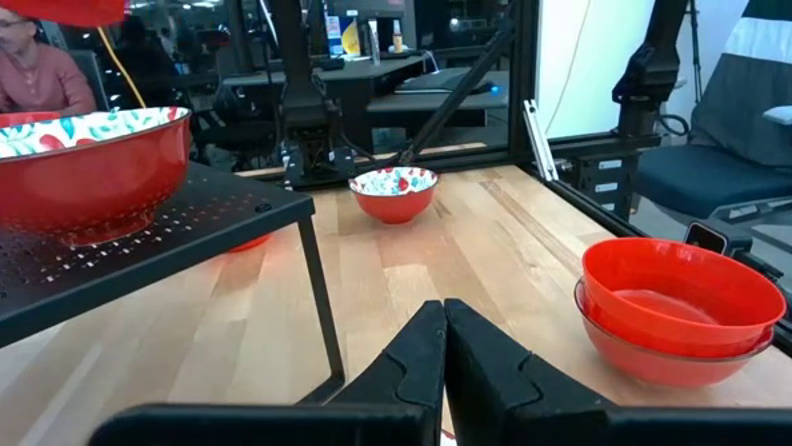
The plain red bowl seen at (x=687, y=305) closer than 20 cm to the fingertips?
no
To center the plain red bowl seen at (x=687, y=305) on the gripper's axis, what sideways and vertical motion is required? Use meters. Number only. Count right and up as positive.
(0.21, -0.10)
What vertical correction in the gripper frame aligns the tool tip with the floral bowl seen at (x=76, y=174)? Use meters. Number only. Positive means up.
0.02
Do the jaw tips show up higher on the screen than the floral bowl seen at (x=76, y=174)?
no
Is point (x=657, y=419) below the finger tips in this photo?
yes
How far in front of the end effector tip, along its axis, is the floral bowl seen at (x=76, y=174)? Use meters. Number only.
0.09
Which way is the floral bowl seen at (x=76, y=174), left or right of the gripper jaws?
left
